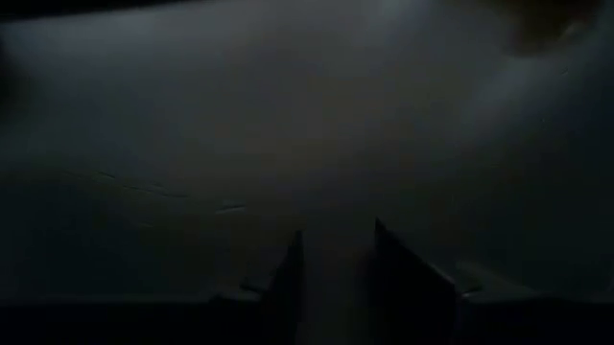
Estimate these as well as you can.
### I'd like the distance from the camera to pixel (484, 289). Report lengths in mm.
58 mm.

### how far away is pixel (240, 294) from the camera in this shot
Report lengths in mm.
57 mm.

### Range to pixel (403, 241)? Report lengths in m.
0.087 m.

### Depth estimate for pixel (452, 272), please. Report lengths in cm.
6.6 cm.

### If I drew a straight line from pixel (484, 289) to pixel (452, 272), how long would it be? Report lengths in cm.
0.9 cm.

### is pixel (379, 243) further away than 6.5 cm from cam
Yes.

